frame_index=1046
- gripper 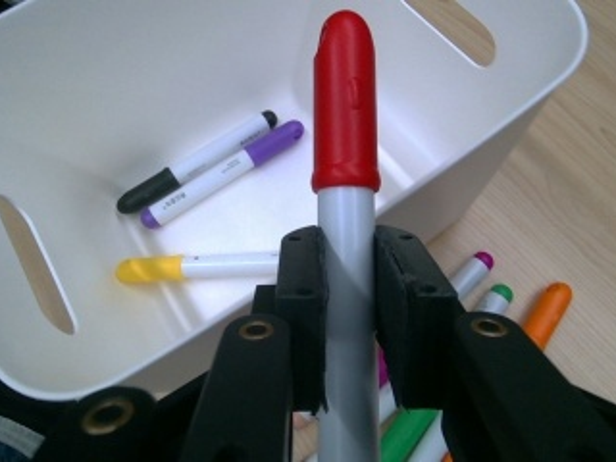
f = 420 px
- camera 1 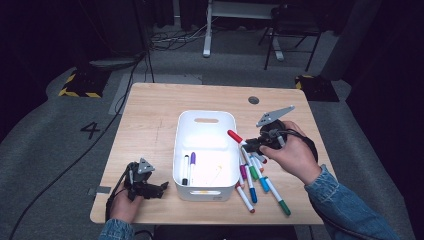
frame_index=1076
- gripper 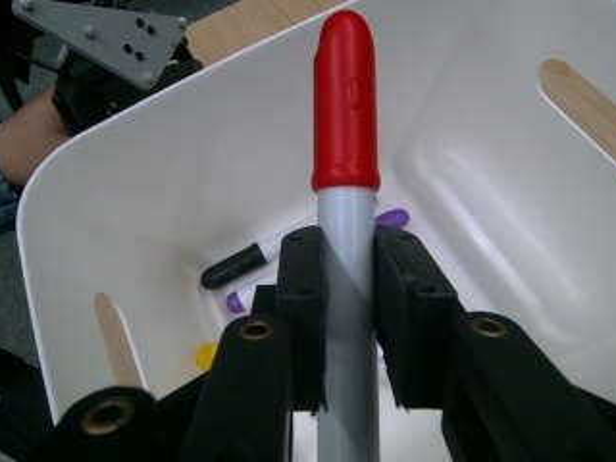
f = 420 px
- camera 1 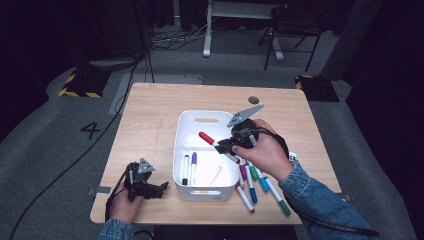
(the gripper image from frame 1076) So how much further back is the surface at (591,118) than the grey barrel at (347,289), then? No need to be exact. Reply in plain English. By about 9 inches.
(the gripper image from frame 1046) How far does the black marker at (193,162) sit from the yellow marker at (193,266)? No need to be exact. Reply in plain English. Around 3 inches.
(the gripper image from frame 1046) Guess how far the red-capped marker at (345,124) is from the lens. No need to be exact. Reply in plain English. Around 4 inches.
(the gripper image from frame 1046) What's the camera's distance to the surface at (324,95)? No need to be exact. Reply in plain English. 4 inches or so.
